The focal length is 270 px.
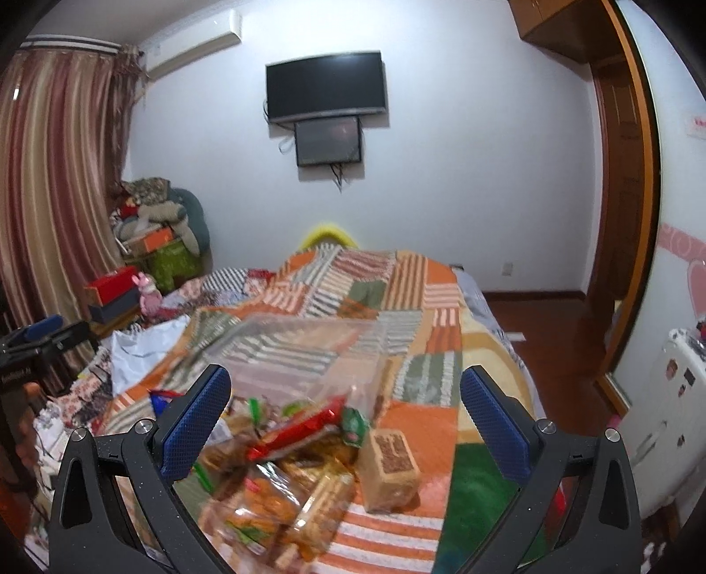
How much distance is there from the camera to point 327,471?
0.22m

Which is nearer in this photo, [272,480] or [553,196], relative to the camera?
[272,480]

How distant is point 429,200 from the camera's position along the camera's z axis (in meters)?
1.60

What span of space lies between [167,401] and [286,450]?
0.532 feet

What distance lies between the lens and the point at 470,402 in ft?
0.34

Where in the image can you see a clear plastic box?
(299,358)

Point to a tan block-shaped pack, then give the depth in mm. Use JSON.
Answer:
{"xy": [390, 468], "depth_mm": 201}

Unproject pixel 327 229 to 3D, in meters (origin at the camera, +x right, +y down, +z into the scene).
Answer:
(-0.114, -0.409, 1.730)

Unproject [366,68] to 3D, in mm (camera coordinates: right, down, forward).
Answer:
(129, -1348, 1221)

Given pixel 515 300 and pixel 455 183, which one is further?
pixel 515 300

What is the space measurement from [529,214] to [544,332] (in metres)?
0.82

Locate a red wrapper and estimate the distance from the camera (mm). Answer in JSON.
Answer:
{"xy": [295, 434], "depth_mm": 223}

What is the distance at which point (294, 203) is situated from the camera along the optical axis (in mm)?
1694

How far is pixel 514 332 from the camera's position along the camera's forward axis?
147.4 cm

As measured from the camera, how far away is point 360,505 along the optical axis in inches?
8.09

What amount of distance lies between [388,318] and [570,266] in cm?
196.1

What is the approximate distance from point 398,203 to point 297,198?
0.64 m

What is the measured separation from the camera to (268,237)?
1.80 m

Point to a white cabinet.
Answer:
[662, 424]

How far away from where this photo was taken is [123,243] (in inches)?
55.63

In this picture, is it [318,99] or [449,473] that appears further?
[318,99]
